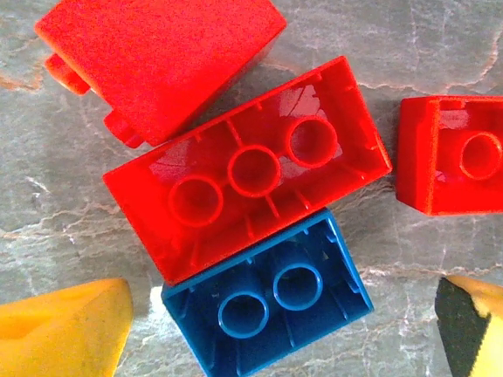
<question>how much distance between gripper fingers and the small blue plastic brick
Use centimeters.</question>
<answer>My estimate: 0.4 cm.</answer>
